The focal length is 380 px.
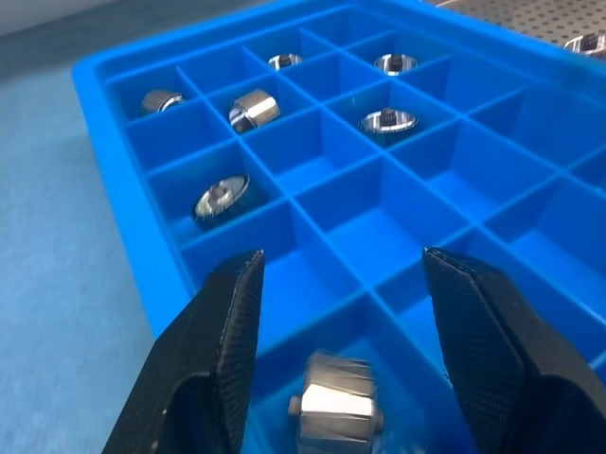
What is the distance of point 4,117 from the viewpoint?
0.324m

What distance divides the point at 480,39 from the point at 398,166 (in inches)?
4.59

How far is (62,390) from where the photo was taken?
15.2cm

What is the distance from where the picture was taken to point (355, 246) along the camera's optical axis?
18.2 cm

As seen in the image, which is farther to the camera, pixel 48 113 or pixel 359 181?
pixel 48 113

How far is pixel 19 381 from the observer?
15.7 cm

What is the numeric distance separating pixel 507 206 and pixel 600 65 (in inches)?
3.86

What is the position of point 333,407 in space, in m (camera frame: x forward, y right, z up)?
(0.110, 0.009, -0.053)

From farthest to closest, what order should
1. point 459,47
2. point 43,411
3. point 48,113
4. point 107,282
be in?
point 48,113 → point 459,47 → point 107,282 → point 43,411

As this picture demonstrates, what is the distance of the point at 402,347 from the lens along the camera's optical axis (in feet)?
0.401

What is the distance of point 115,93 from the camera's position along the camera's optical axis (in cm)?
24.4

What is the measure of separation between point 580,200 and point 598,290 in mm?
39

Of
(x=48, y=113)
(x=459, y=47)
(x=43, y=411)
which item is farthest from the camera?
(x=48, y=113)

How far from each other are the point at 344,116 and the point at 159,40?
0.142 metres

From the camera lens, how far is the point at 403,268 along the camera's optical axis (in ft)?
0.446

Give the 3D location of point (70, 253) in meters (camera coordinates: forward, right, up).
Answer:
(0.204, -0.129, -0.013)

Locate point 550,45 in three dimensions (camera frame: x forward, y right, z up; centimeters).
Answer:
(19.7, 13.4, 10.0)

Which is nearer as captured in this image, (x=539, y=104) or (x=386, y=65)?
(x=539, y=104)

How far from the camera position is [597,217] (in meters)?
0.151

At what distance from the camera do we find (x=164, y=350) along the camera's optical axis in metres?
0.065

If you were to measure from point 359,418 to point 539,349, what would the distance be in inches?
2.49

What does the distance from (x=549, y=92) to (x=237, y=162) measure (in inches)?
6.76

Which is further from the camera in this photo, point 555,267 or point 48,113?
point 48,113
